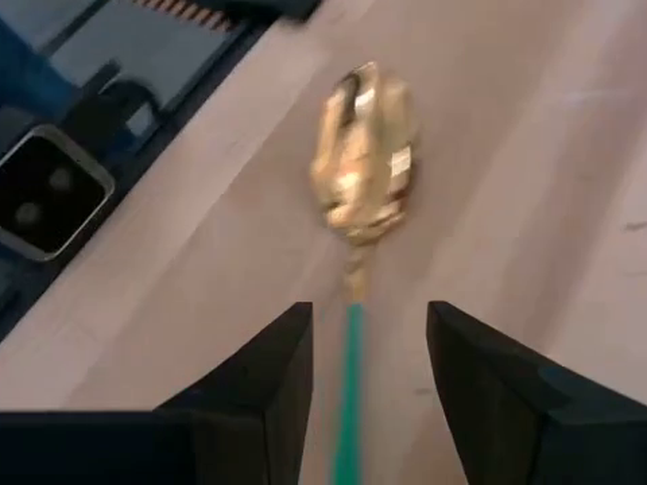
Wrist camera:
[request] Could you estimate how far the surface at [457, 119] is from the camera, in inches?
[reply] 7.3
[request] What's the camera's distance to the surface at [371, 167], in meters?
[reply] 0.163
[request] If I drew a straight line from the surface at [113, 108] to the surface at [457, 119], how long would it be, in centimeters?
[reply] 15.2
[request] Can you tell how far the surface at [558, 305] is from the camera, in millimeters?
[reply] 145
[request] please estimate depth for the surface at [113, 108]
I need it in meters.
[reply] 0.196
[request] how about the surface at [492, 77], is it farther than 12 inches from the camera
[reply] No
